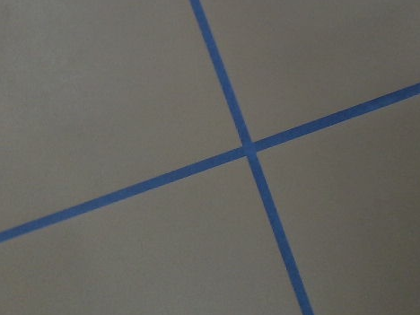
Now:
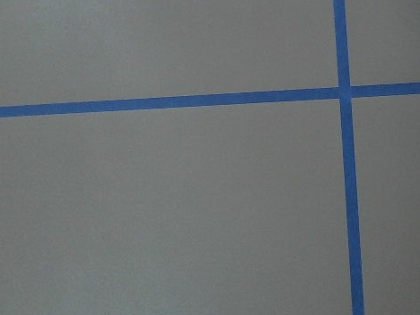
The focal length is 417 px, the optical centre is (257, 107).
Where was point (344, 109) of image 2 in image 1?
[253, 164]
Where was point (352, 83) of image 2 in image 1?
[253, 139]
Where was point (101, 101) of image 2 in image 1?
[39, 219]
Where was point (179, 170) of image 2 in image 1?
[124, 261]
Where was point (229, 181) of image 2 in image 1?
[170, 259]
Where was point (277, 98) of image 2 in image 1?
[192, 171]
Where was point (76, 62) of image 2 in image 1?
[9, 189]
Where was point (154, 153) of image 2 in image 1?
[98, 253]
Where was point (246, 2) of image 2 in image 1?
[142, 94]
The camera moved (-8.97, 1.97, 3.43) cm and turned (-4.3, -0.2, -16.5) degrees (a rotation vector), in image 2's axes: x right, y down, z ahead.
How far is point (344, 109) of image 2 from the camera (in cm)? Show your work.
In image 1: (253, 164)
Lens distortion: small
Without the rotation = (253, 164) rotated by (4.3, 0.2, 16.5) degrees = (243, 130)
Disparity in x = 243 - 344 = -101 px
Pixels from centre = 243 - 257 = -14 px
Depth = (focal length × move right - pixels from centre × move ahead) / disparity = (417 × (-8.97) - (-14) × 3.43) / (-101) = (-3740.49 - (-48.02)) / (-101) = -3692.47 / (-101) = 36.6 cm
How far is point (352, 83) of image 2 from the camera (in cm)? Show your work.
In image 1: (253, 139)
Lens distortion: small
Without the rotation = (253, 139) rotated by (4.3, 0.2, 16.5) degrees = (250, 106)
Disparity in x = 250 - 352 = -102 px
Pixels from centre = 250 - 257 = -7 px
Depth = (focal length × move right - pixels from centre × move ahead) / disparity = (417 × (-8.97) - (-7) × 3.43) / (-102) = (-3740.49 - (-24.01)) / (-102) = -3716.48 / (-102) = 36.4 cm
